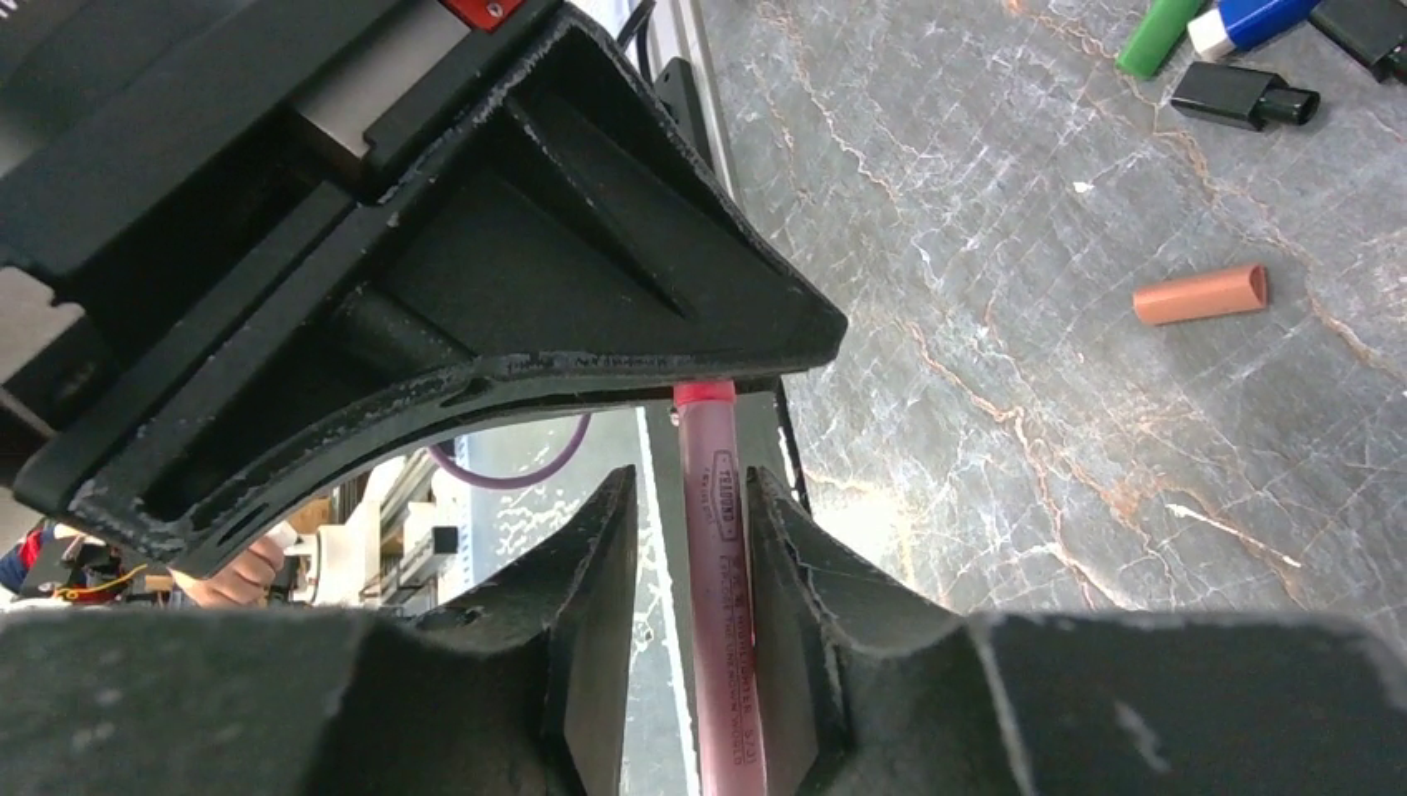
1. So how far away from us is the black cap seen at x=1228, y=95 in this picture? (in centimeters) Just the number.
19.9
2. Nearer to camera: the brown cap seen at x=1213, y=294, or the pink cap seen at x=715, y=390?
pink cap
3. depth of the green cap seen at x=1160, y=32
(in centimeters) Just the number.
21.9
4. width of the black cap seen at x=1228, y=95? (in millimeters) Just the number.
15
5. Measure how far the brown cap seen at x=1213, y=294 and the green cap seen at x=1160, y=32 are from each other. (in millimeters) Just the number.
86
